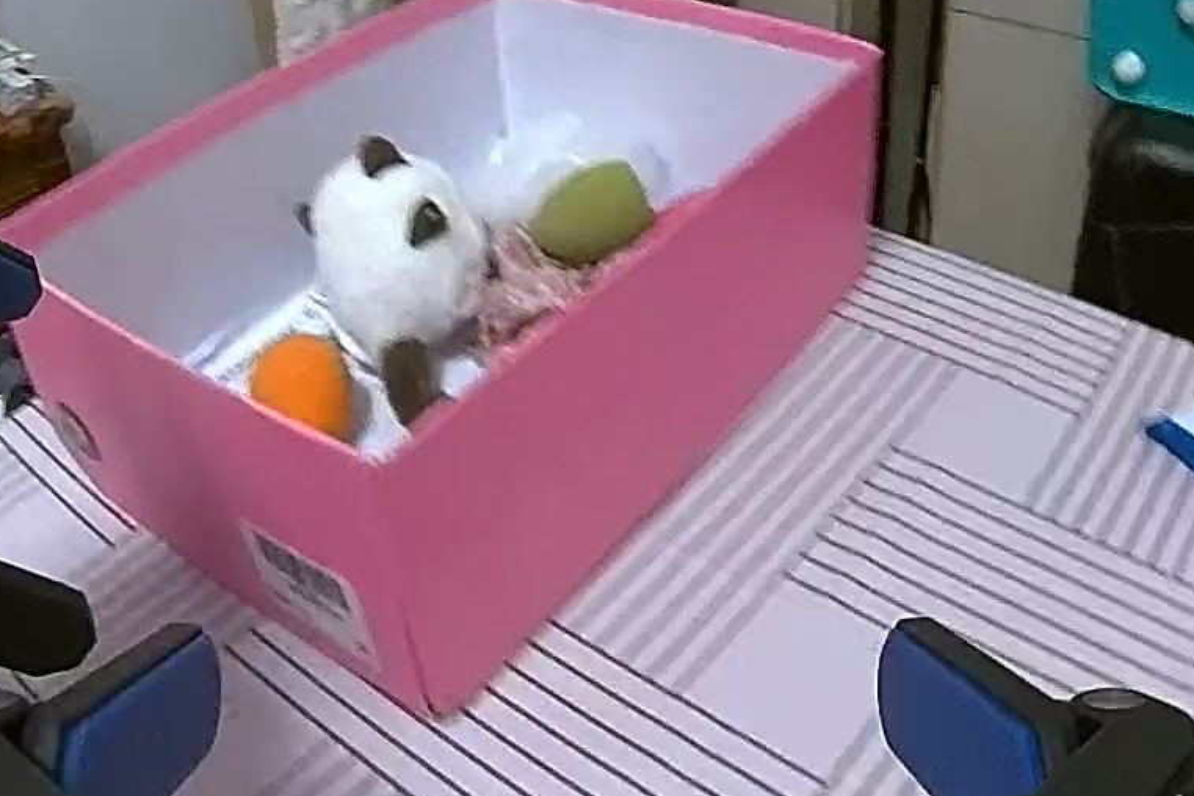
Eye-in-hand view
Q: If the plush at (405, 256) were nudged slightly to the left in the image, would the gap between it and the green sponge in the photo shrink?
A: No.
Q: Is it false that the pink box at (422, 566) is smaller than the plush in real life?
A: Yes.
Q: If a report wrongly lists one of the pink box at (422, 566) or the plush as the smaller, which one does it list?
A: The pink box.
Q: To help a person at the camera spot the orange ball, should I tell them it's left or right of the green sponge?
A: Left.
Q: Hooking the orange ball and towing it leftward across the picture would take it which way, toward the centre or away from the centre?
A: Away from the centre.
